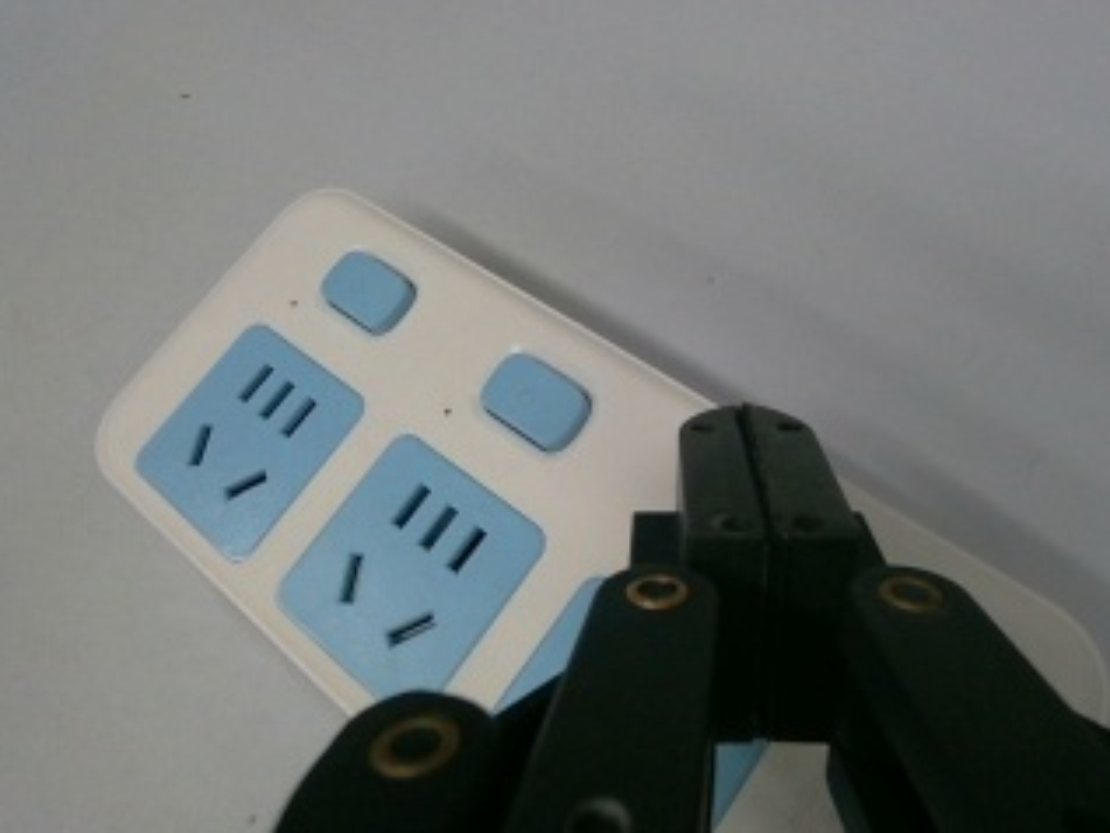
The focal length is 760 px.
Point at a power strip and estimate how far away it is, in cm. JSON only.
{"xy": [386, 439], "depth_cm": 12.6}
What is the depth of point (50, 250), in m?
0.203
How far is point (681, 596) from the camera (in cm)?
6.8
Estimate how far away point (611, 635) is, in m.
0.064
